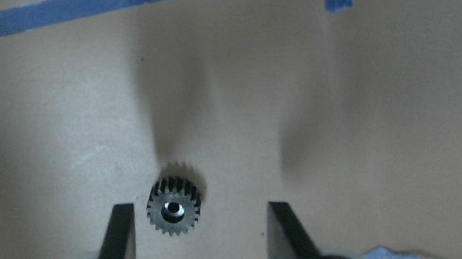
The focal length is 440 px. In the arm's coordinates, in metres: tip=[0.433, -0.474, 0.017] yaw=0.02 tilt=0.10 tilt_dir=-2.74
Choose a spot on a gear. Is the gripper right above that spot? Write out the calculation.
Gear: at (175, 201)
Going straight down, the gripper lands at: (201, 203)
Offset right in the image ≈ -0.011 m
Offset up in the image ≈ 0.001 m
Image right, in the arm's axes = (cos(yaw), sin(yaw)) = (cos(0.02), sin(0.02)) = (1.000, 0.020)
Image up, in the arm's axes = (-sin(yaw), cos(yaw)) = (-0.020, 1.000)
Move = offset right × image right + offset up × image up = -0.011 × (1.000, 0.020) + 0.001 × (-0.020, 1.000) = (-0.011, 0.001) m
Goal = tip + move = (0.433, -0.474) + (-0.011, 0.001) = (0.422, -0.473) m
Distance to move = √((-0.011)² + 0.001²) = 0.011 m
Lined up (within 0.02 m)? 0.011 < 0.02, so yes
